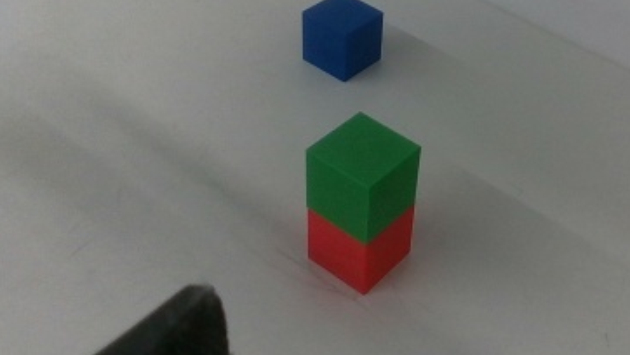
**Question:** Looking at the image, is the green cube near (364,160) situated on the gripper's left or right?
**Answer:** left

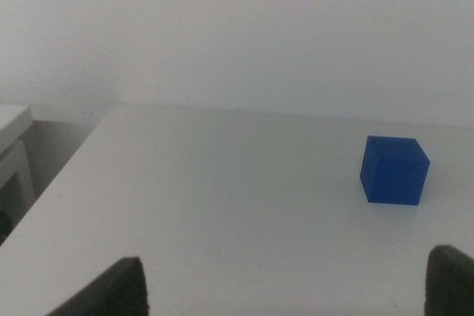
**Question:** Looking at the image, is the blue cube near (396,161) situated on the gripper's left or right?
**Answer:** right

